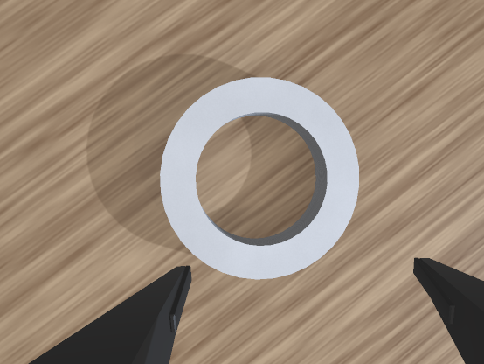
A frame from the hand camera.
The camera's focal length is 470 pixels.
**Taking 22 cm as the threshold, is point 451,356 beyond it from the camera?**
Yes

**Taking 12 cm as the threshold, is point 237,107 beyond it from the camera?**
Yes

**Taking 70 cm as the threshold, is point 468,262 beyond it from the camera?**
No

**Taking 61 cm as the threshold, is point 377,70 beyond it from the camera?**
No

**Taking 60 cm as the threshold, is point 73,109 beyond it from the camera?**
No

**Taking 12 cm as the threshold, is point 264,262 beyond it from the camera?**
Yes

